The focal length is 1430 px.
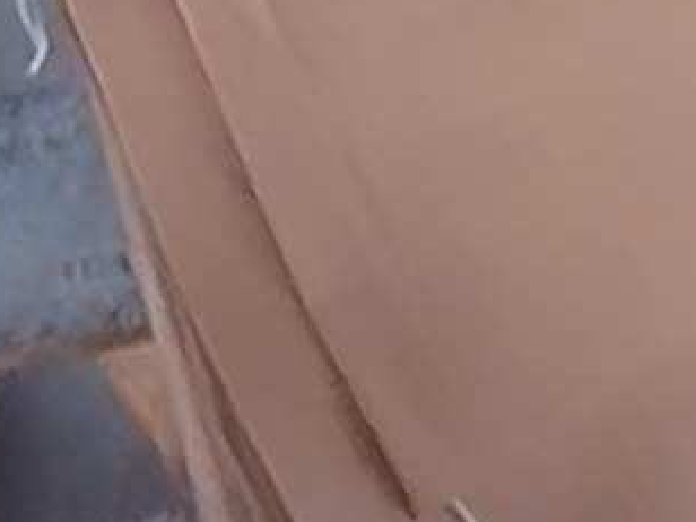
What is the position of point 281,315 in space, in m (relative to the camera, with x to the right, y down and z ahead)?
(-0.023, 0.018, 0.487)

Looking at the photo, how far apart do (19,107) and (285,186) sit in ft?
1.273

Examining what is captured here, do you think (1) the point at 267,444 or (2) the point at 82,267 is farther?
(2) the point at 82,267

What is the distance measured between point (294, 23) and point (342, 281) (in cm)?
9.4

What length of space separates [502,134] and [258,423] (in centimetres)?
13.0

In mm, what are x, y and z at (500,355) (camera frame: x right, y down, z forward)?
(50, 31, 474)

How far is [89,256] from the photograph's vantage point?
2.628 feet

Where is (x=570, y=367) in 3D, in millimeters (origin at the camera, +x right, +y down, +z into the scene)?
(73, 34, 470)

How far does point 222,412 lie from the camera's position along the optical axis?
1.599 ft

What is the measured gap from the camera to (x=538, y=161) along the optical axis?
0.495 m

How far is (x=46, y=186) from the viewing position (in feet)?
2.689

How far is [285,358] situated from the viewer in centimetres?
48.5

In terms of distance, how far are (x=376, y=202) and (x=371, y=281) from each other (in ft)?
0.091

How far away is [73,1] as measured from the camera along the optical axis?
485mm

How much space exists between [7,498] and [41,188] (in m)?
0.284

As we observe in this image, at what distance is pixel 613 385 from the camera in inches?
18.36

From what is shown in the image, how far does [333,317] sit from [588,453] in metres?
0.095

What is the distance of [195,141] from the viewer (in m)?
0.492

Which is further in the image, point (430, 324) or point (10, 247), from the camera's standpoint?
point (10, 247)

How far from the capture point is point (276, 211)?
0.489 m

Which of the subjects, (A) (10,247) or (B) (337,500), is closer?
(B) (337,500)
